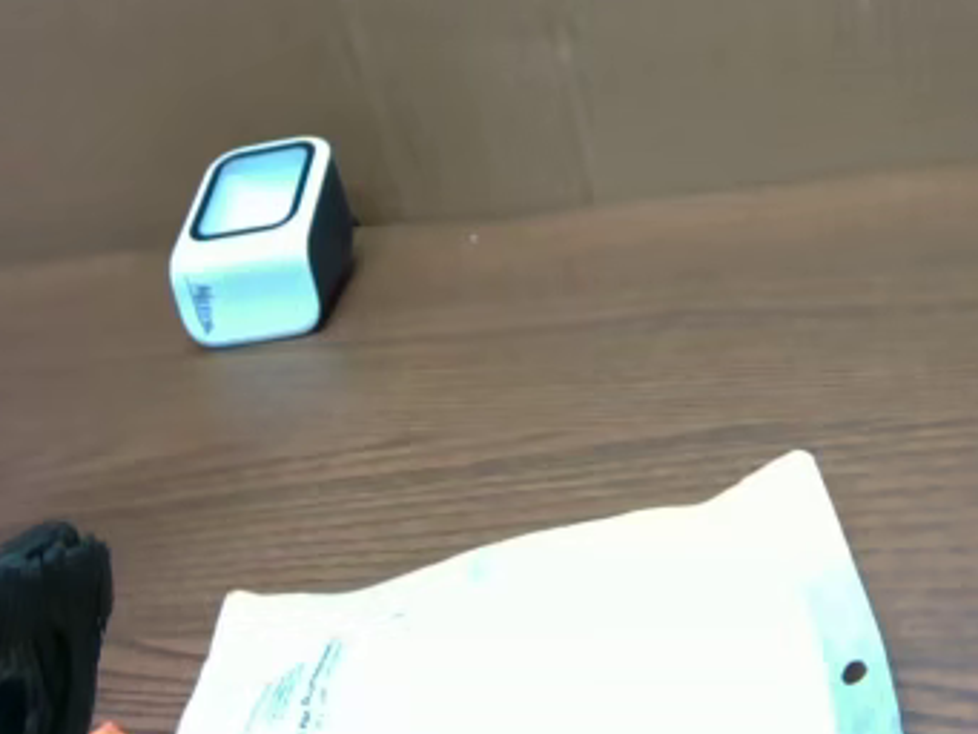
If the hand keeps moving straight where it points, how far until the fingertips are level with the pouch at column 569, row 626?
Approximately 14 cm.
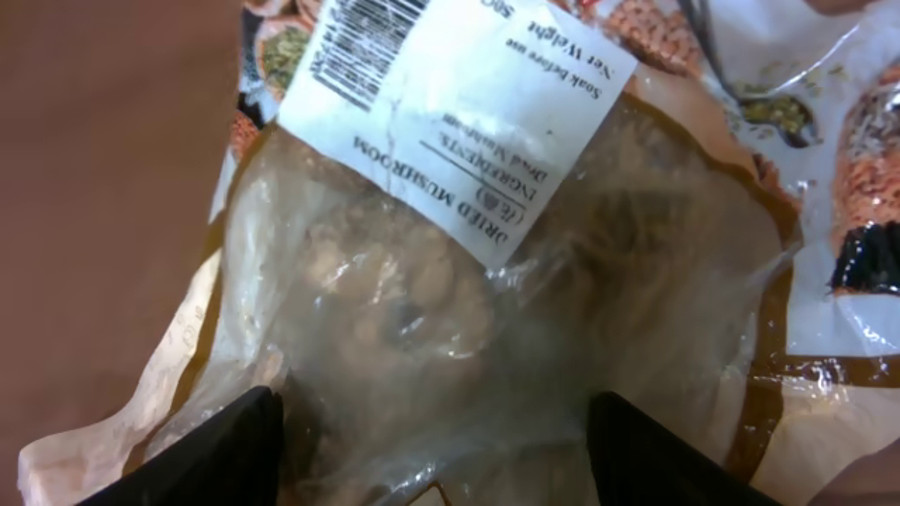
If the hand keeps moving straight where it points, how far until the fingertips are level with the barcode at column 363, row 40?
Approximately 4 cm.
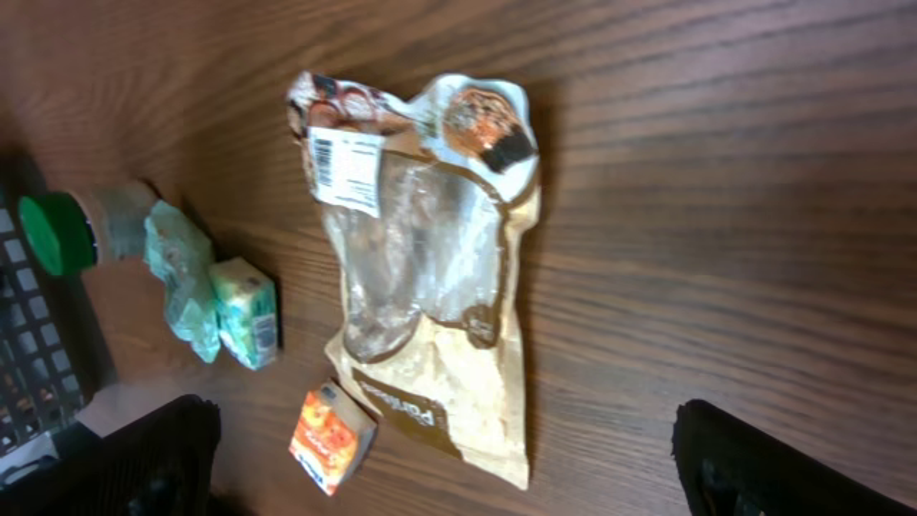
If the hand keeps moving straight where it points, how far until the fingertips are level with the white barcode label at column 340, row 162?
Approximately 15 cm.
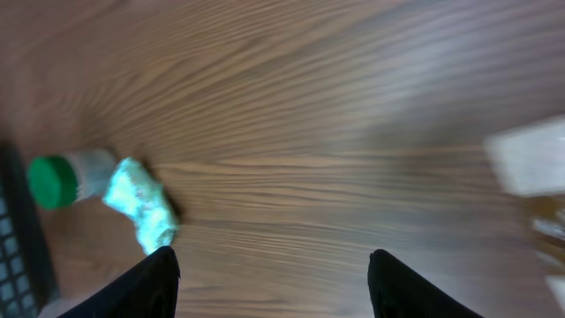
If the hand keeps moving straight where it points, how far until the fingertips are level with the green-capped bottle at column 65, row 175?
Approximately 23 cm.
